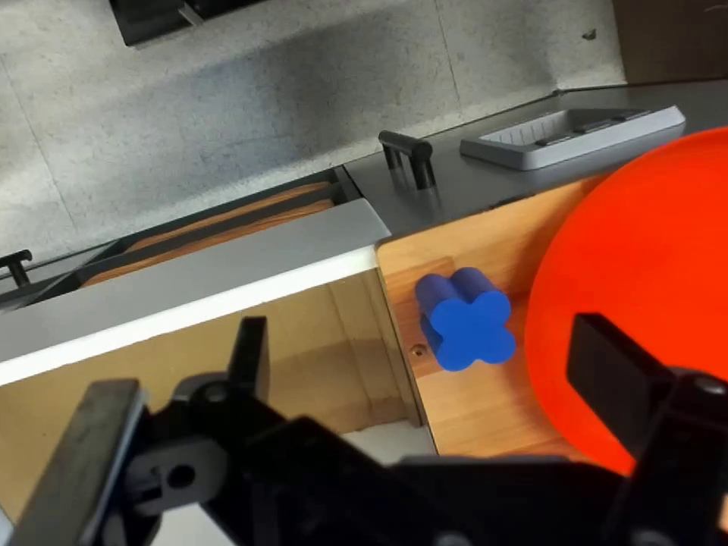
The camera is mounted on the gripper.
<question>How far back from the lens is the plate? (in centimeters)</question>
<answer>Close to 29.7 cm.</answer>
<question>The block less wide than 7 cm?</question>
<answer>Yes.</answer>
